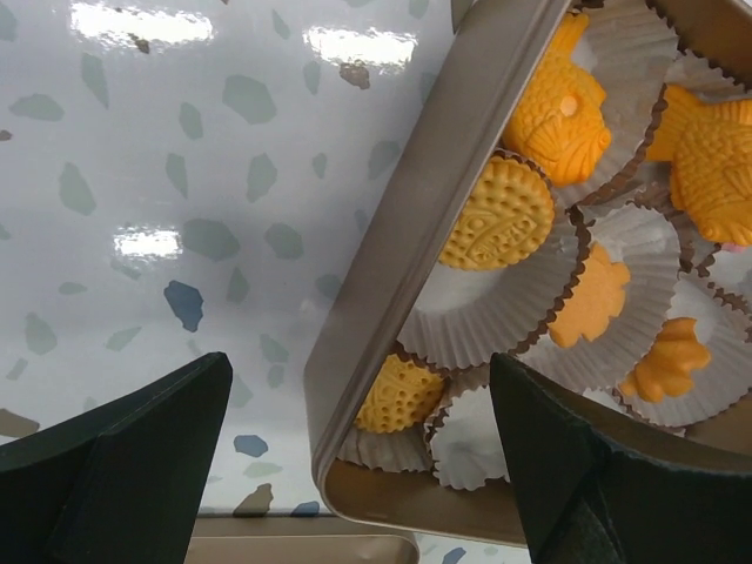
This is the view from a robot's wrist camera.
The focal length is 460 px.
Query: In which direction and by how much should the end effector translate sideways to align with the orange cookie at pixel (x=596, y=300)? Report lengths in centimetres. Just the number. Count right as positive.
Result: 9.6
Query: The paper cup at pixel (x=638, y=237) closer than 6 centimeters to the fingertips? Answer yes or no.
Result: no
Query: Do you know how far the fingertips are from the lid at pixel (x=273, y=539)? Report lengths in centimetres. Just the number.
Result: 13.7
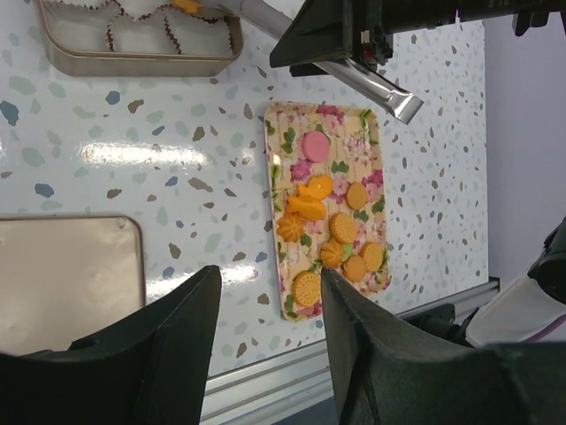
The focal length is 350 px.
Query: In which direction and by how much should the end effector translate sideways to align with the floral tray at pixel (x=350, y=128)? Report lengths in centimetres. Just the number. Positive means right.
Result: 10.7
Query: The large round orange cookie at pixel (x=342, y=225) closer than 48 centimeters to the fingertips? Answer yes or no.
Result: yes
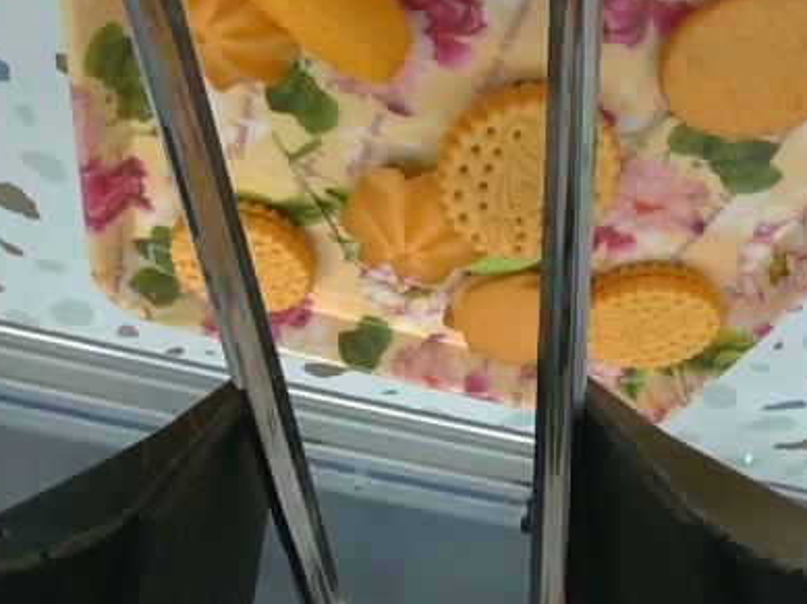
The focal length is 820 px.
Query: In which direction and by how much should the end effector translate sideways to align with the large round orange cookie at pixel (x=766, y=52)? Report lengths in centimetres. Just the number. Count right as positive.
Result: 8.0
